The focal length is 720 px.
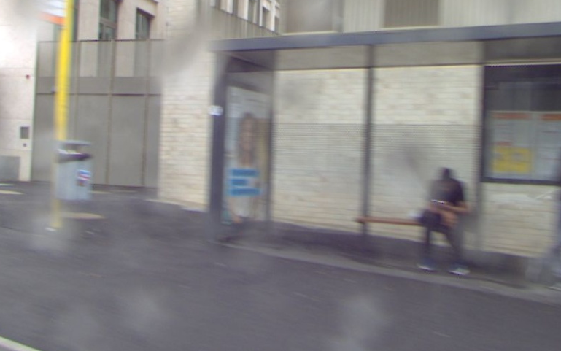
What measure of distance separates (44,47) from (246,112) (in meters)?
13.6

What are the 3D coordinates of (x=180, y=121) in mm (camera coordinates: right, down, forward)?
(-1860, -971, 13244)

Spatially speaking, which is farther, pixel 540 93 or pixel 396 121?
pixel 396 121

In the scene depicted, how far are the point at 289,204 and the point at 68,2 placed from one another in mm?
5235

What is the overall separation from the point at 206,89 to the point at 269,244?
426cm

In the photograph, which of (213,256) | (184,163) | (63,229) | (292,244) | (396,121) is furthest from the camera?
(184,163)

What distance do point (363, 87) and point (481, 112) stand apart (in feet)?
9.65

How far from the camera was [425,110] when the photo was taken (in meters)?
11.3

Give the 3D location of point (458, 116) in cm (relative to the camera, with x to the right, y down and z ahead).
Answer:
(269, -87, 1111)

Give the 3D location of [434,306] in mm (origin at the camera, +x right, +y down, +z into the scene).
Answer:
(1379, 1135, 6624)

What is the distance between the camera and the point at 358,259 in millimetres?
9038

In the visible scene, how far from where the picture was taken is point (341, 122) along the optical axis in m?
11.9

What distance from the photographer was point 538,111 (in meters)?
8.91

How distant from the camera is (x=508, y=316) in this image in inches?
256

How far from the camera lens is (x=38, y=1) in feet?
27.1

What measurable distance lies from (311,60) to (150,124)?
11250 millimetres

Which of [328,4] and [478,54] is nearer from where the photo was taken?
[478,54]

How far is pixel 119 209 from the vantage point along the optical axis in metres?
11.5

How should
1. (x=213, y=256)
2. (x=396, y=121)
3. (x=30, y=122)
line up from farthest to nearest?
(x=30, y=122) → (x=396, y=121) → (x=213, y=256)

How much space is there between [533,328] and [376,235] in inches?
209

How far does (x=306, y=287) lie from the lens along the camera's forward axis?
6.91m

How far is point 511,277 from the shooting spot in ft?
27.9

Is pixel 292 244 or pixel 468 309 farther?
pixel 292 244
